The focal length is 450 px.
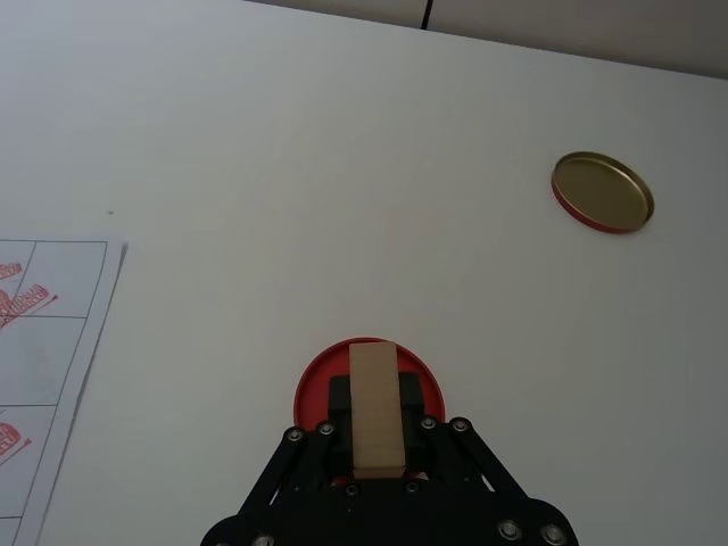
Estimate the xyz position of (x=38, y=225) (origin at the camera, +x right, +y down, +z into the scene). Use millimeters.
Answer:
(-167, -24, 226)

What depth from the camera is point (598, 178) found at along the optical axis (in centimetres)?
30.0

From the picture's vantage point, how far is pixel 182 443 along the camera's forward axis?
0.630ft

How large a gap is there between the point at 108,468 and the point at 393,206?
18.9cm

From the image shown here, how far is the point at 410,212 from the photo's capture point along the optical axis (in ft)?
0.866

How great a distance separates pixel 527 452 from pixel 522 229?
0.128 m

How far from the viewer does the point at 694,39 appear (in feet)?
1.276

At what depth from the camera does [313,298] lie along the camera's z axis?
0.755ft

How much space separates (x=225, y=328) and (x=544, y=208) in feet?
0.666

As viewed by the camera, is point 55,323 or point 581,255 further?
point 581,255

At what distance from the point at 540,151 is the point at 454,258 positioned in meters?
0.116

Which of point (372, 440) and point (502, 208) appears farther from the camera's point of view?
point (502, 208)

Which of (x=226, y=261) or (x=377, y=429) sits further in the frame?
(x=226, y=261)

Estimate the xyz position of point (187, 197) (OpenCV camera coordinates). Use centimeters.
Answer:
(-9.9, -4.2, 24.6)

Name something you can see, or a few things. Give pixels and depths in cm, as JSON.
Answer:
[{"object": "wooden stamp", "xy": [375, 393], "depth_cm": 15.3}, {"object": "lid", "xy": [602, 191], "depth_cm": 29.5}]

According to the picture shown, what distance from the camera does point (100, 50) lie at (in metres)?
0.293

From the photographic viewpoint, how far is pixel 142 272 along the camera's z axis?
0.222 metres

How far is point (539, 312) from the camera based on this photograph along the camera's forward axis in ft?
0.806
